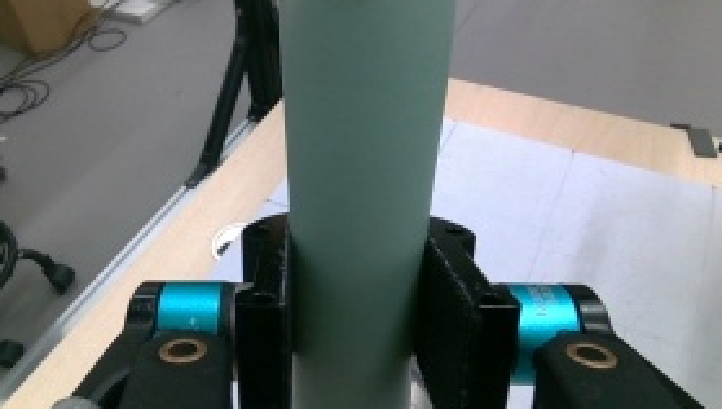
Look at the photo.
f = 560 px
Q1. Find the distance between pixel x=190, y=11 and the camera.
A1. 2.17 m.

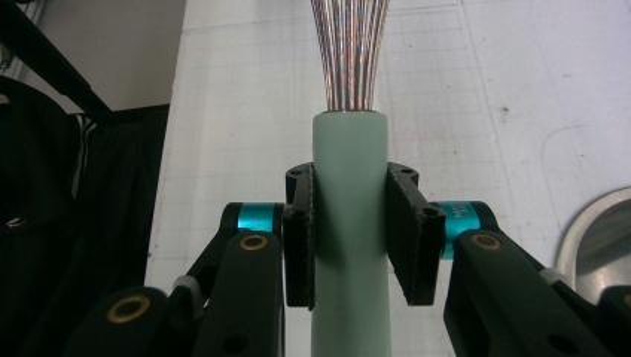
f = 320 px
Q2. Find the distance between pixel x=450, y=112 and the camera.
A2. 0.24 m.

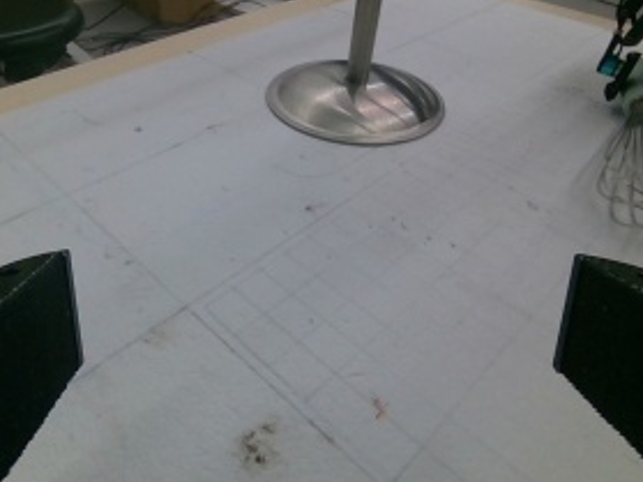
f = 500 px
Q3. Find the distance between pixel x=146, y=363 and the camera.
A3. 0.23 m.

